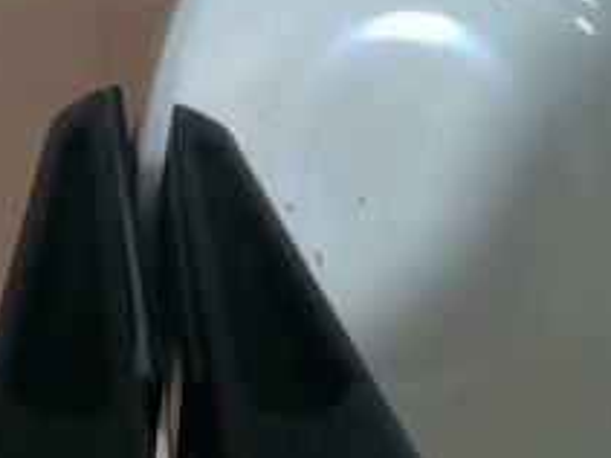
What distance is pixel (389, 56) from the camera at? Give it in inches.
Pixel (389, 56) sits about 8 inches away.
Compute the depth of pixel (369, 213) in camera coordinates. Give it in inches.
Around 8 inches.
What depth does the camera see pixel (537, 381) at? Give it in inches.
Maybe 8 inches.
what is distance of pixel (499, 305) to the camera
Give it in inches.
Maybe 8 inches.
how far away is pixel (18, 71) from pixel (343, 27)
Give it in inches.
Straight line: 3 inches.
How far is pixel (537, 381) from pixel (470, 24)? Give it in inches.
Approximately 3 inches.
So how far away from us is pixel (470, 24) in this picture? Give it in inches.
About 8 inches from the camera.
